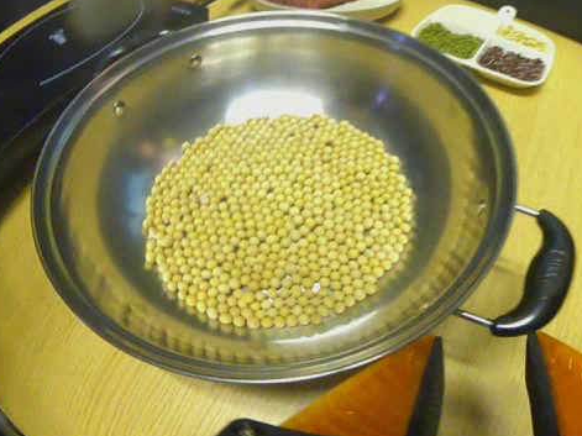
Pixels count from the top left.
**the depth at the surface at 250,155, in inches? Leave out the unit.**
10.8

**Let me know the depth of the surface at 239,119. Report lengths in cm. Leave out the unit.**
29.5

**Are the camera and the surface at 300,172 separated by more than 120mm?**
yes

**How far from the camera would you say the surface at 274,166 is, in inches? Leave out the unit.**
10.4

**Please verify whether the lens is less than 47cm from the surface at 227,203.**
yes

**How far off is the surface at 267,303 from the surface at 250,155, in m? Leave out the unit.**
0.116

